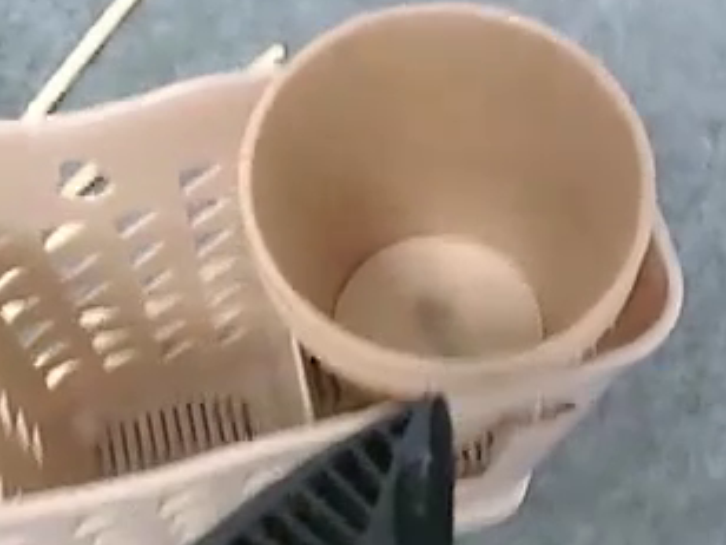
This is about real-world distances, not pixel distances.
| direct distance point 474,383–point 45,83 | 25.6 cm |
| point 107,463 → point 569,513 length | 14.1 cm |
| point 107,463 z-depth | 33.3 cm |
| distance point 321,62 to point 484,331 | 8.6 cm |
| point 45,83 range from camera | 39.0 cm |
